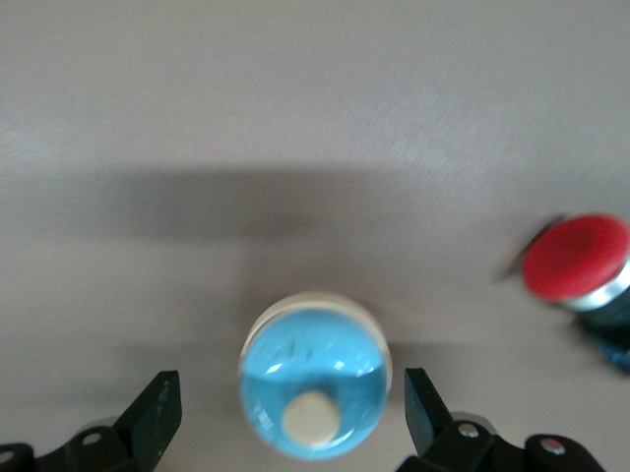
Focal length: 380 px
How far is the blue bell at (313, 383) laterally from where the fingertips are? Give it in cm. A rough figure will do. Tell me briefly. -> That's 1 cm right.
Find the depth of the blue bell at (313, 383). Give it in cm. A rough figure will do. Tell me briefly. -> Looks like 13 cm.
